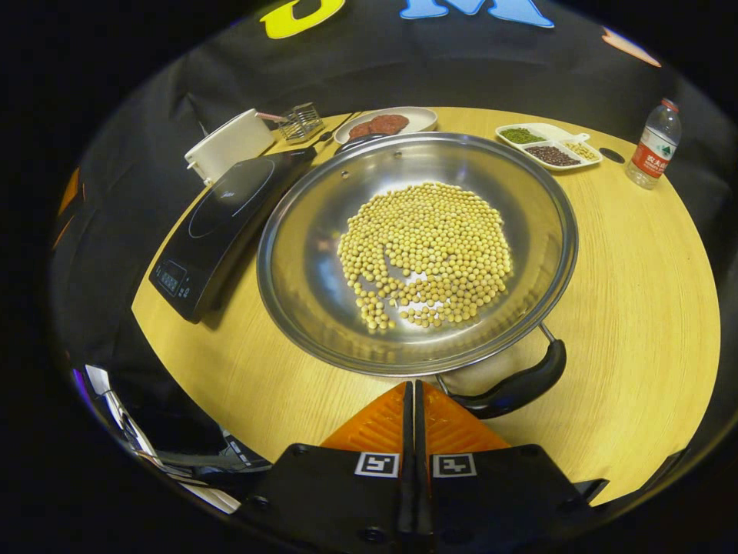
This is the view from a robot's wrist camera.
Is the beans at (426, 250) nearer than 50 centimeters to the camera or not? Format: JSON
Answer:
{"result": true}
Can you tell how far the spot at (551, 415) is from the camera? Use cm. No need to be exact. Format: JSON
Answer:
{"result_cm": 13}
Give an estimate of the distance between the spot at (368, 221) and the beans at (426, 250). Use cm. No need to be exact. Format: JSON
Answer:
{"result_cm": 8}
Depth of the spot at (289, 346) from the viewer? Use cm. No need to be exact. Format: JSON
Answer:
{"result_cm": 23}
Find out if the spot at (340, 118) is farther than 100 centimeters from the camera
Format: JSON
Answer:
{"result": false}
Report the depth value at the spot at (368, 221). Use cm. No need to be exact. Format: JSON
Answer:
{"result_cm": 26}
